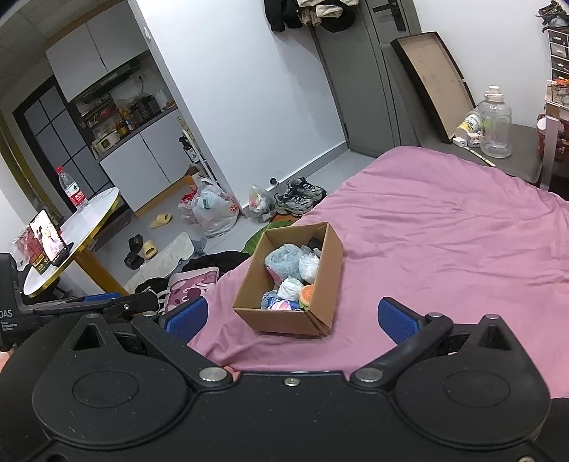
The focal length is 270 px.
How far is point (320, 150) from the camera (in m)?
1.774
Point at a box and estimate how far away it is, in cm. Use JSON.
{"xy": [285, 322], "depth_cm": 43.0}
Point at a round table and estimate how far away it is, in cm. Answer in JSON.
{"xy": [71, 235], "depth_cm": 69.8}
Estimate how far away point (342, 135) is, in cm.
181.6
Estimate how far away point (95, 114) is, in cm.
200.3
